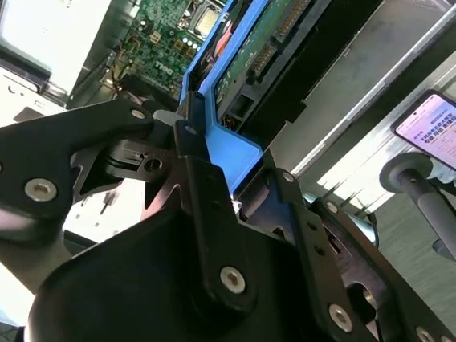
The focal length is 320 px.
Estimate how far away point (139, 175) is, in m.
0.11
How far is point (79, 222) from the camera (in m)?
0.62
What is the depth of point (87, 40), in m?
0.28
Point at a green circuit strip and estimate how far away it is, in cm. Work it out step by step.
Location: (159, 50)
Endpoints: (140, 6), (199, 36)
Size in pixels = sqrt((199 - 140)**2 + (36 - 6)**2) = 66 px
Actual size ~ 8.2 cm
Distance = focal length * actual size / size in pixels = 320 * 8.2 / 66 = 39.8 cm
